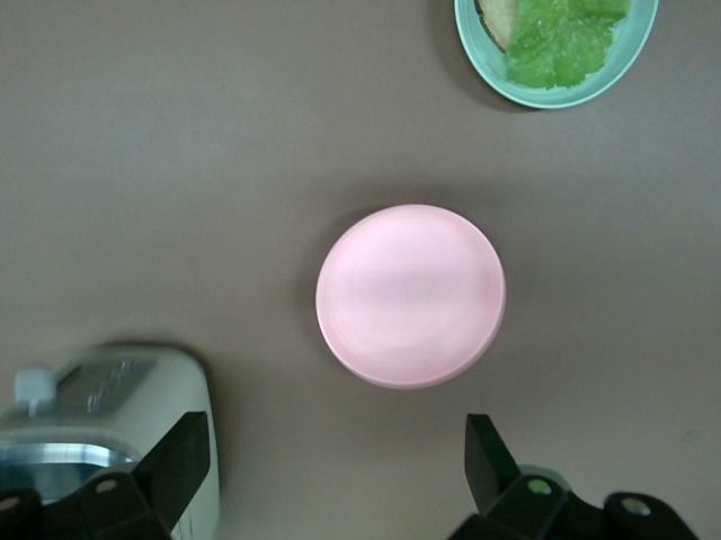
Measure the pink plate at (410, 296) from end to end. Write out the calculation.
Actual size ≈ 20.3 cm
Edges: (316, 297), (505, 297)
Size in pixels = 505 - 316 = 189 px
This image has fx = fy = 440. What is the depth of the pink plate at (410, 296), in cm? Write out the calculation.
Depth = focal length × actual size / size in pixels = 440 × 20.3 / 189 = 47.3 cm
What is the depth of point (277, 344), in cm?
48.3
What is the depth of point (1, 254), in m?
0.43
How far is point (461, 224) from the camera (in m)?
0.46
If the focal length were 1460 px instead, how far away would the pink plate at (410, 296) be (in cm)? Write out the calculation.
Depth = focal length × actual size / size in pixels = 1460 × 20.3 / 189 = 156.8 cm
